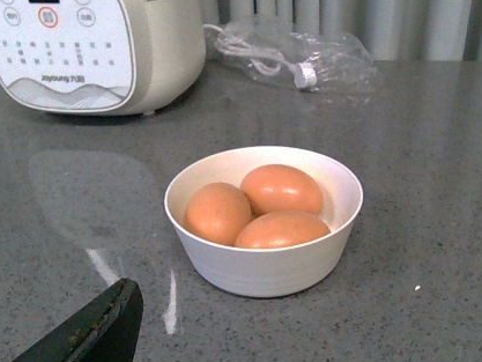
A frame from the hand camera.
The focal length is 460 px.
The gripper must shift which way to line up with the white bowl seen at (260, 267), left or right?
Left.

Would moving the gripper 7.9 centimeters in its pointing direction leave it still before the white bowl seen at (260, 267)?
Yep.

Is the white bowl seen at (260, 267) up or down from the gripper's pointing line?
Down.

